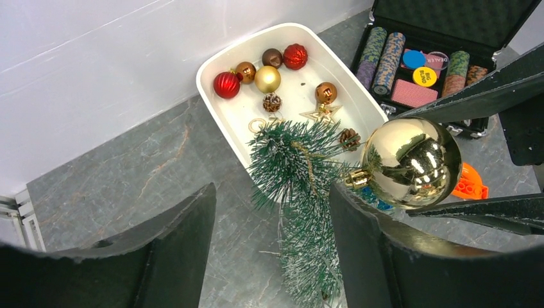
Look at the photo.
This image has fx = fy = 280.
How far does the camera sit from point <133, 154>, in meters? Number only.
0.586
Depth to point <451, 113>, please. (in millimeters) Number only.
175
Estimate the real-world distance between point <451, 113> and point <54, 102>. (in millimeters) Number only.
565
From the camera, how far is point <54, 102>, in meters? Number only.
0.462
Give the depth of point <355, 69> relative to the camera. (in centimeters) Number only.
61.8
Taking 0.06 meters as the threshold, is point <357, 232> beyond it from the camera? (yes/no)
Yes.
